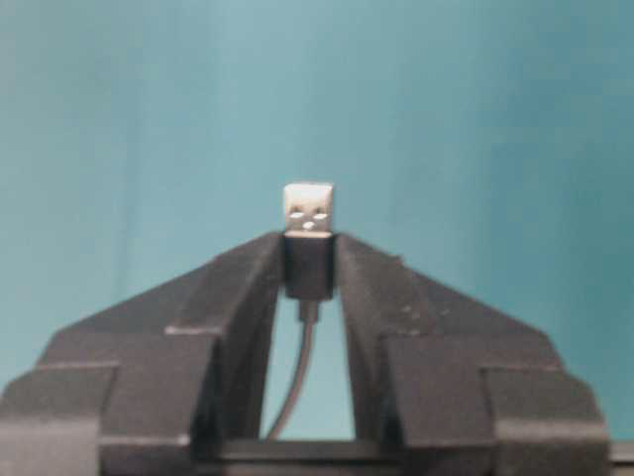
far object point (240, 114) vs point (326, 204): Point (240, 114)
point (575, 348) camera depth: 14 inches
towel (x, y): Not visible
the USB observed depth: 5 inches
